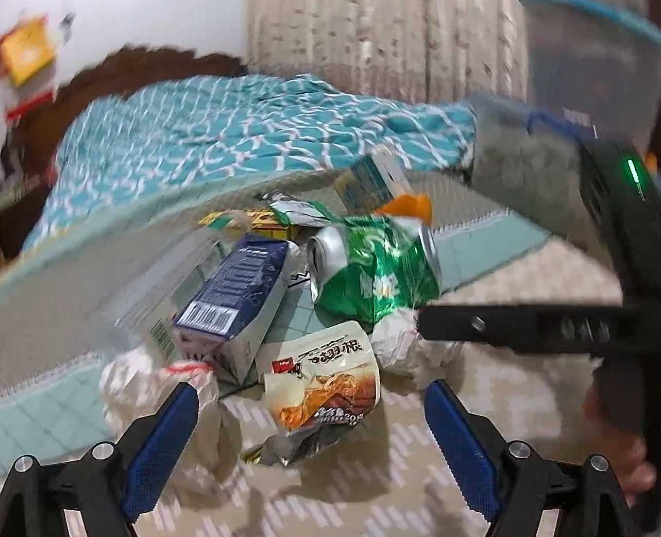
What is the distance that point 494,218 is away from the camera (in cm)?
42.5

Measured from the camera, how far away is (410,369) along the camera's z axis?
185 mm

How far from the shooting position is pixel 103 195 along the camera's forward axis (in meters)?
0.60

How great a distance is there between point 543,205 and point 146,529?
748 millimetres

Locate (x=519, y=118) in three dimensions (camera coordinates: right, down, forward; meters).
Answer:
(0.363, -0.298, 0.480)

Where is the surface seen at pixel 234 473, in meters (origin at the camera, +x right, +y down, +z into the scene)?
(-0.054, 0.115, 0.145)

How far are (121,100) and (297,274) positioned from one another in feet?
6.44

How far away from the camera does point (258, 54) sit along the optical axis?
1.90 m

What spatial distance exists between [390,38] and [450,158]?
3.345ft

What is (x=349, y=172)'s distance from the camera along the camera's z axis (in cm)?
36.7

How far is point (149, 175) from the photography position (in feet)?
2.22

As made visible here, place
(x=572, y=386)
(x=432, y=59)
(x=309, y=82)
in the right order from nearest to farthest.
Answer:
1. (x=572, y=386)
2. (x=432, y=59)
3. (x=309, y=82)

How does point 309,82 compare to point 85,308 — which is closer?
point 85,308

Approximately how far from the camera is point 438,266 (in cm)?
24.5

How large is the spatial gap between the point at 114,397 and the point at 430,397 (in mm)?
139

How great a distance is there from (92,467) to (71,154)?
1.75 meters

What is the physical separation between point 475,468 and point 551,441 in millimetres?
156

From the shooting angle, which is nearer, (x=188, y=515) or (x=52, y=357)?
(x=188, y=515)

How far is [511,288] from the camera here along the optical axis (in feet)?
0.95

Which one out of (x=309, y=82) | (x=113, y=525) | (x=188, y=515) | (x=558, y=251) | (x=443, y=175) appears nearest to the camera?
(x=113, y=525)

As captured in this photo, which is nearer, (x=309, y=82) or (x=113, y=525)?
(x=113, y=525)

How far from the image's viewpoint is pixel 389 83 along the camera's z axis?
1368 millimetres

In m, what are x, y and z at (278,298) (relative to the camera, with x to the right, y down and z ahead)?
(-0.041, 0.023, 0.250)
